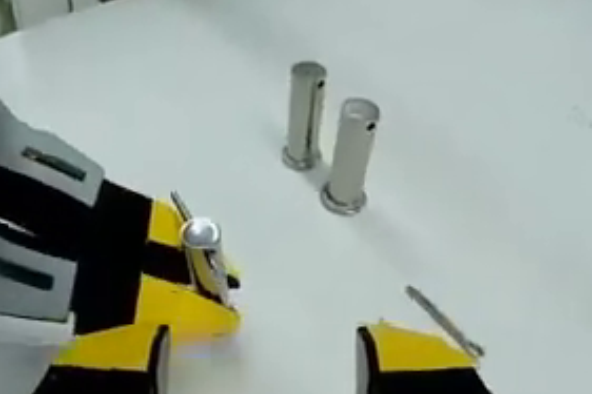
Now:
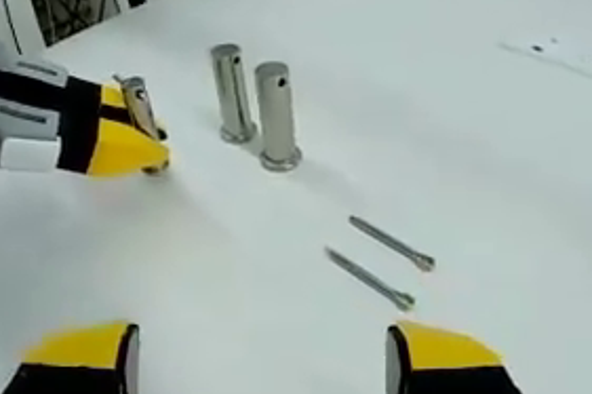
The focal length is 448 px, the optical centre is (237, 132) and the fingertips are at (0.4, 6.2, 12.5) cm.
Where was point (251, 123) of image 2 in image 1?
[317, 152]
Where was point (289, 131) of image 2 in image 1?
[360, 174]
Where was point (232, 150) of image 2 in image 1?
[291, 175]
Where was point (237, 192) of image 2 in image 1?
[290, 227]
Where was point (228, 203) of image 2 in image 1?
[279, 237]
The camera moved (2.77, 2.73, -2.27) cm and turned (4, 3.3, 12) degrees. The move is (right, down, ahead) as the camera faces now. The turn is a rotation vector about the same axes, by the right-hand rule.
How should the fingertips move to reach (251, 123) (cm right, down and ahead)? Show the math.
In image 1: (317, 152)
Lens distortion: small
With the camera's turn undone = (317, 152) rotated by (-4, -3.3, -12) degrees = (297, 169)
Shift in x = 297 - 251 = 46 px
Pixels from centre = 297 - 237 = 60 px
Depth = (focal length · move right - pixels from centre · move ahead) / shift = (448 · 2.77 - 60 · (-2.27)) / 46 = (1240.96 - (-136.2)) / 46 = 1377.16 / 46 = 29.9 cm
Right of the camera = (x - centre x) · depth / focal length = (251 - 237) · 29.9 / 448 = 0.9 cm
Down from the camera = (y - centre y) · depth / focal length = (123 - 132) · 29.9 / 448 = -0.6 cm
Offset = (right, down, depth) - fingertips = (0.9, -0.6, 29.9) - (0.4, 6.2, 12.5) = (0.5, -6.8, 17.4) cm
Is that point where the fingertips would close? no
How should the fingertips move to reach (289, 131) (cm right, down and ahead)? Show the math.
In image 1: (360, 174)
Lens distortion: small
With the camera's turn undone = (360, 174) rotated by (-4, -3.3, -12) degrees = (343, 181)
Shift in x = 343 - 289 = 54 px
Pixels from centre = 343 - 237 = 106 px
Depth = (focal length · move right - pixels from centre · move ahead) / shift = (448 · 2.77 - 106 · (-2.27)) / 54 = (1240.96 - (-240.62)) / 54 = 1481.58 / 54 = 27.4 cm
Right of the camera = (x - centre x) · depth / focal length = (289 - 237) · 27.4 / 448 = 3.2 cm
Down from the camera = (y - centre y) · depth / focal length = (131 - 132) · 27.4 / 448 = -0.1 cm
Offset = (right, down, depth) - fingertips = (3.2, -0.1, 27.4) - (0.4, 6.2, 12.5) = (2.8, -6.3, 14.9) cm
Is that point where the fingertips would close? no
